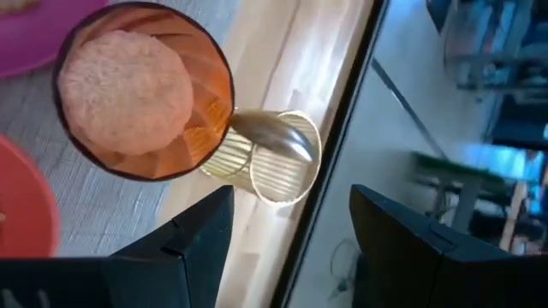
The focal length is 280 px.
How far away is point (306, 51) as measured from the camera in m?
0.357

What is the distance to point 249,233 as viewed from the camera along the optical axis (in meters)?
0.349

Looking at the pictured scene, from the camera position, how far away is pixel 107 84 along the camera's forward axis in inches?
6.17

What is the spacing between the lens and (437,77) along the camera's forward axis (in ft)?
8.684

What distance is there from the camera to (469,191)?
2.386 m

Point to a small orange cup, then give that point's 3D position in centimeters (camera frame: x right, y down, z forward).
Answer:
(142, 90), at (-8.0, -4.0, 17.1)

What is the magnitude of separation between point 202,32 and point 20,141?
156 millimetres

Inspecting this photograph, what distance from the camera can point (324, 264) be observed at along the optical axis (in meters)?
1.932

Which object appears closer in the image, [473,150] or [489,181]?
[489,181]

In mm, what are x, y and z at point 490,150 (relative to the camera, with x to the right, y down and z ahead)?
(3414, -65, 4291)

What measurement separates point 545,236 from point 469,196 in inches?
20.90

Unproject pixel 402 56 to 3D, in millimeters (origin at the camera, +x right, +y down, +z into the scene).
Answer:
(1025, -770, 2158)

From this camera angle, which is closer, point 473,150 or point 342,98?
point 342,98

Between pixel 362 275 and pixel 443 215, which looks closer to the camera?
pixel 362 275

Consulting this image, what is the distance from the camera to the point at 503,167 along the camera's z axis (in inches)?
156.43

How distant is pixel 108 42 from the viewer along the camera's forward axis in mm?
151

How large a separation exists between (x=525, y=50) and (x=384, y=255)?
340.7cm

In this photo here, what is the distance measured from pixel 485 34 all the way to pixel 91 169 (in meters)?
3.528
